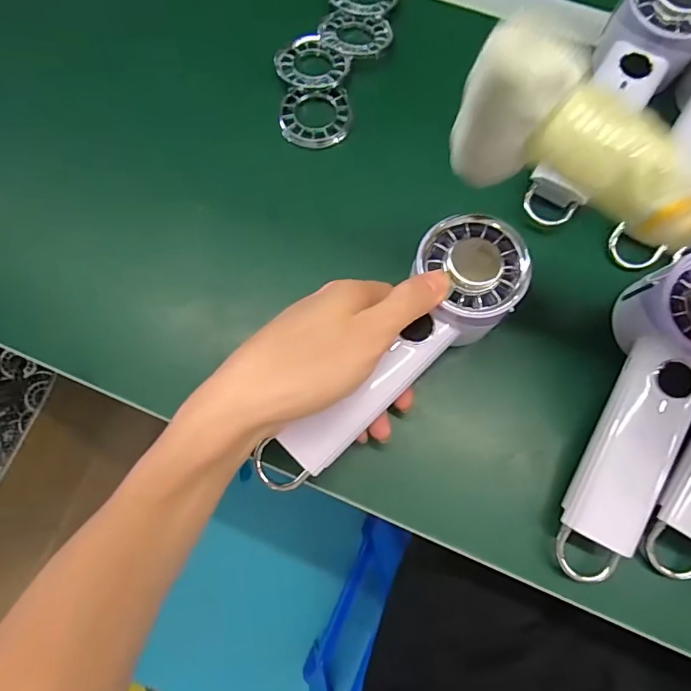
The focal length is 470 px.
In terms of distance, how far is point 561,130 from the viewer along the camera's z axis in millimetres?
184

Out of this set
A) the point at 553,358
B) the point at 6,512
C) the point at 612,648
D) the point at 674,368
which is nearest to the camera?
the point at 674,368

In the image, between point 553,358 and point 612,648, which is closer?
point 553,358

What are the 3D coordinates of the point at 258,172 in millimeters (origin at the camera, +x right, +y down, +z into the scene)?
(-152, -302, 815)

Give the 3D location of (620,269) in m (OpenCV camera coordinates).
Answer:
(0.185, -0.051, 0.314)

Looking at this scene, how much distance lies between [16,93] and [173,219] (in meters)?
0.247

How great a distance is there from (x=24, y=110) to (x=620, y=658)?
87.5cm

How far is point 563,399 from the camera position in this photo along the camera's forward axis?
0.967 feet

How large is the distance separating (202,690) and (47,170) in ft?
3.203

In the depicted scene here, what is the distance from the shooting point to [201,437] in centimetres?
20.2

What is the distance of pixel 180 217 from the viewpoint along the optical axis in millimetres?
771

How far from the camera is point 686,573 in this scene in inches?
10.16

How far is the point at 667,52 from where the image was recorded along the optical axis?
0.313 m

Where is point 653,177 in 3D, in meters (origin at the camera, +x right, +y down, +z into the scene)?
(0.117, -0.064, 0.178)

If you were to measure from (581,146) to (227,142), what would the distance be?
719mm

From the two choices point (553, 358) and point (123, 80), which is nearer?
point (553, 358)

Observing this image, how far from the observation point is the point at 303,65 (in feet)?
1.234

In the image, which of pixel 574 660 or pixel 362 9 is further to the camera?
pixel 362 9

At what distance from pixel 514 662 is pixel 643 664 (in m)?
0.090

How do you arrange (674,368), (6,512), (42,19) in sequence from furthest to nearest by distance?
(42,19) > (6,512) > (674,368)

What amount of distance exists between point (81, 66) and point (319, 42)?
48.7 cm

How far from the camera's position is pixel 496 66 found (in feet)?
0.565

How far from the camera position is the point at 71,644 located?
0.730ft
